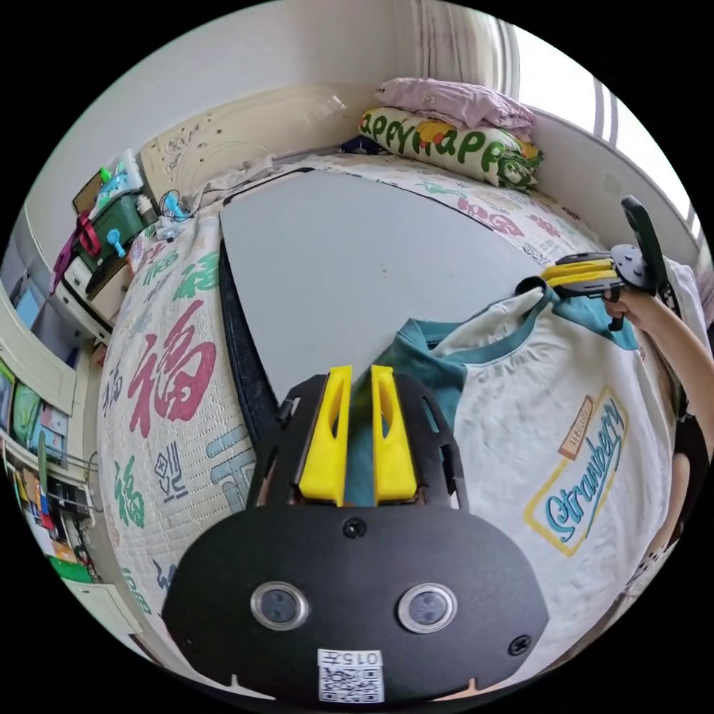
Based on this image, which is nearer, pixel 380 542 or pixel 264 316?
pixel 380 542

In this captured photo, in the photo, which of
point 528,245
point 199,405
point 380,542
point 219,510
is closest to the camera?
point 380,542

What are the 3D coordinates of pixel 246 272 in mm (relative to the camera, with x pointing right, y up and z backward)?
(-254, 204, -399)

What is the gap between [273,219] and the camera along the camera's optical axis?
1.736 feet

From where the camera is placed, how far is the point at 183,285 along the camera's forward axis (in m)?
0.44

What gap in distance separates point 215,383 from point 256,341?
102 millimetres

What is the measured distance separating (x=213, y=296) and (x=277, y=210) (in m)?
0.40

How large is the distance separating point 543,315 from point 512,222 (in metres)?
0.53

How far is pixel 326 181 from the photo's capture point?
2.266 ft

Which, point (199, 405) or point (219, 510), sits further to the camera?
point (199, 405)

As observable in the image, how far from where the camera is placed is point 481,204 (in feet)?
1.89

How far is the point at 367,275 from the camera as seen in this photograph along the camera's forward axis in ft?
1.16

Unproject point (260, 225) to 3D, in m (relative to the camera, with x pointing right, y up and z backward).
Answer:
(-0.309, 0.428, -0.520)

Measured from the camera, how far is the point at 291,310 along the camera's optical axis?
1.081 ft

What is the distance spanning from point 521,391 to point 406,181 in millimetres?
957

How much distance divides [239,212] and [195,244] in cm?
22.2

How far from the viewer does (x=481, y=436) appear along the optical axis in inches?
8.52

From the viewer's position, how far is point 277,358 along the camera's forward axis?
286 mm

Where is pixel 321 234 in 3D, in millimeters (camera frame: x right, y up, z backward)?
(-93, 312, -443)

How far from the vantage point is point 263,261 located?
412 mm

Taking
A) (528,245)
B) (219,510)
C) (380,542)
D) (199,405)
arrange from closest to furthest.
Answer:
(380,542), (219,510), (199,405), (528,245)

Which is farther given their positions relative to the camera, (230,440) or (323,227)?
(323,227)

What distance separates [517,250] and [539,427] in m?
0.44
